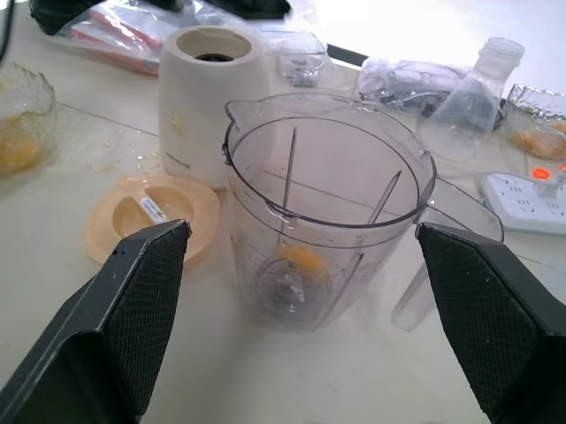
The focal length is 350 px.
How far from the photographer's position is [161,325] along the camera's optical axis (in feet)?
0.248

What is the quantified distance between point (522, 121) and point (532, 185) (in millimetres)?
160

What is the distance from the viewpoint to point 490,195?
17.86 inches

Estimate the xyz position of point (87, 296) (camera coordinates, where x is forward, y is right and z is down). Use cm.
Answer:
(6.1, -3.4, 1.5)

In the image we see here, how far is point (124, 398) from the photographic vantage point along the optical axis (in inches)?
2.40

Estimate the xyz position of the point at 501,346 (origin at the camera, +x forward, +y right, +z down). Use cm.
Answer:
(6.4, 4.1, 2.5)

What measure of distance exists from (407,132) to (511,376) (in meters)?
0.196

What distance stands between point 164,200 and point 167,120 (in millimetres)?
85

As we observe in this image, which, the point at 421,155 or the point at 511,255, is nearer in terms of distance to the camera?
the point at 511,255

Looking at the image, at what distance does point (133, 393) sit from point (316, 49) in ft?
2.340

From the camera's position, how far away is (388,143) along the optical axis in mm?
242

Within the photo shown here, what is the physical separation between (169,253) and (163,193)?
31.3 cm

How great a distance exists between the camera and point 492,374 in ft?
0.219

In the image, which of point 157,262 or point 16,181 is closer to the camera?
point 157,262

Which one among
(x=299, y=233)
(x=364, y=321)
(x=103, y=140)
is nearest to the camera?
(x=299, y=233)

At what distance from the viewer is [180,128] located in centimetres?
36.3

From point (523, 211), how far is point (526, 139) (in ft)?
0.631

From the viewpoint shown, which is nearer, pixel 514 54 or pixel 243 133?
pixel 243 133

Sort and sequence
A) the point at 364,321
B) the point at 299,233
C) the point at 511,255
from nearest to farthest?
the point at 511,255 < the point at 299,233 < the point at 364,321

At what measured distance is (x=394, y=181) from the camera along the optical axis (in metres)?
0.236

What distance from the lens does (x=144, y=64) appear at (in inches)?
21.89

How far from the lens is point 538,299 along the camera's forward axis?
61 millimetres

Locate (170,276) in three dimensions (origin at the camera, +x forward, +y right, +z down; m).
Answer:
(0.083, -0.026, 0.015)
